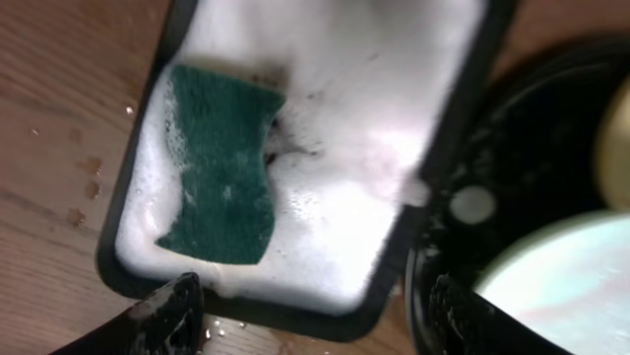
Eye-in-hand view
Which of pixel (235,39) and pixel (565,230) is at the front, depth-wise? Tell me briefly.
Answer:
Pixel (235,39) is nearer.
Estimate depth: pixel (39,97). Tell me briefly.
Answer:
195 millimetres or so.
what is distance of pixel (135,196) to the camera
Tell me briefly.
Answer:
Roughly 192 millimetres.
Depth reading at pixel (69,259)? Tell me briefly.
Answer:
Around 220 millimetres.
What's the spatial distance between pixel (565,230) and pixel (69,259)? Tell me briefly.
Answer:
402 millimetres
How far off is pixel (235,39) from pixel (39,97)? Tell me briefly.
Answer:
126 millimetres or so.
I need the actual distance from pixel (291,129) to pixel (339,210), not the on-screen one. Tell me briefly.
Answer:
Estimated: 68 millimetres.
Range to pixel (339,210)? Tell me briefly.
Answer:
Pixel (339,210) sits about 235 millimetres away.
